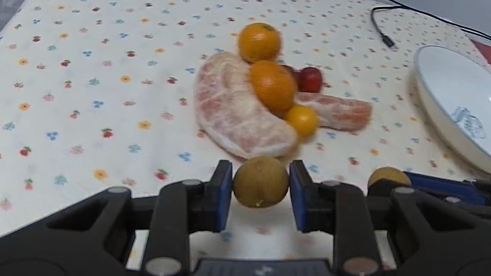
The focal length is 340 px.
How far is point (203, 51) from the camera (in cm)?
29.3
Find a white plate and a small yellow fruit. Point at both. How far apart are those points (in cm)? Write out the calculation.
White plate: pixel (476, 113), depth: about 35.4 cm
Small yellow fruit: pixel (302, 117), depth: about 23.8 cm
Offset across the image: about 23.4 cm
Depth offset = 35.4 - 23.8 = 11.6 cm
Total distance = sqrt(offset across the image^2 + depth offset^2) = sqrt(23.4^2 + 11.6^2) = 26.1 cm
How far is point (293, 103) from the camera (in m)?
0.246
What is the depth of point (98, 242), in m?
0.064
